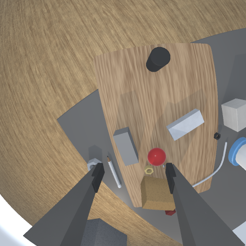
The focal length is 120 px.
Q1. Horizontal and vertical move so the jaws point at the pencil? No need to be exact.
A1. 6 centimeters left, 10 centimeters down

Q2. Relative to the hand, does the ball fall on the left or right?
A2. right

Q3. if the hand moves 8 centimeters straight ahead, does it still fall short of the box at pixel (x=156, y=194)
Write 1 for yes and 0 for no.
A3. 0

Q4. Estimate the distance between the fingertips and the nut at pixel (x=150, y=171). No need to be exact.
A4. 16 centimeters

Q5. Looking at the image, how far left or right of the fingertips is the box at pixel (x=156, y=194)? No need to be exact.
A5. 4 centimeters right

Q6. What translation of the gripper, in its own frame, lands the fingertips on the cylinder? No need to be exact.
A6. 3 centimeters right, 13 centimeters up, 6 centimeters forward

